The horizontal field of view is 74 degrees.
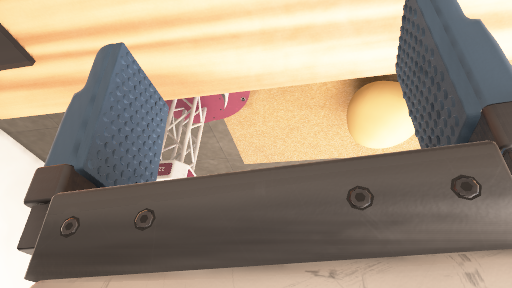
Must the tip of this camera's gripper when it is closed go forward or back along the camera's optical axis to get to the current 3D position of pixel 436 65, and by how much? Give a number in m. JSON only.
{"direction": "back", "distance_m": 0.039}

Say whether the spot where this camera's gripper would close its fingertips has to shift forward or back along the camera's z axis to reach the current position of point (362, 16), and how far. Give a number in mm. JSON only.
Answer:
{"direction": "forward", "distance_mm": 281}

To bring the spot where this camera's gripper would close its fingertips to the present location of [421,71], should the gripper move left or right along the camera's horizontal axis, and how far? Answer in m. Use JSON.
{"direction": "right", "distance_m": 0.045}

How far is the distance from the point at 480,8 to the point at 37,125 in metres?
2.421

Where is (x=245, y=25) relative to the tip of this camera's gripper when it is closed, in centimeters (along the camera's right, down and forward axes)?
(-1.7, -11.6, 30.2)

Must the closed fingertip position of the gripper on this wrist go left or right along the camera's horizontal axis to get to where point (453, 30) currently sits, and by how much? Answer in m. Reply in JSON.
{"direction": "right", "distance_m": 0.047}

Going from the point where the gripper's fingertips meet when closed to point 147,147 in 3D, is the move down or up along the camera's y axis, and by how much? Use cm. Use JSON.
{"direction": "down", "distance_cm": 3.4}

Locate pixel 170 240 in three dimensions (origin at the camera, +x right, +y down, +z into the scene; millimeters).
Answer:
(-17, 19, 67)

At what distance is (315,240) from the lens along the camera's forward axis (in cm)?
6.0

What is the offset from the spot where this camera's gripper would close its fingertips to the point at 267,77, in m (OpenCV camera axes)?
(0.013, -0.064, 0.370)

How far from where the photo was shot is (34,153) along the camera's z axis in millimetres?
2444

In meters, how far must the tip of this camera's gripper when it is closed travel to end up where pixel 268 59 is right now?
0.353

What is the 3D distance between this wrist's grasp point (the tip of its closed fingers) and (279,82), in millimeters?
382

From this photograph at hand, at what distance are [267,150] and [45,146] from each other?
5.049 ft

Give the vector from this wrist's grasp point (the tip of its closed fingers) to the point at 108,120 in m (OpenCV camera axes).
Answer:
(-0.049, 0.026, -0.022)

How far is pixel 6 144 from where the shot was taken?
2.258m

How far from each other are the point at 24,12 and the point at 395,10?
461 millimetres

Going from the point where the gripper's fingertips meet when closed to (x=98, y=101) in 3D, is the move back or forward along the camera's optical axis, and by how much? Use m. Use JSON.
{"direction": "back", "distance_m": 0.021}

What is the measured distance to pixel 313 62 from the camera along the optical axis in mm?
469

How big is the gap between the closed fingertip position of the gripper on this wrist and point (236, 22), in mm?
323
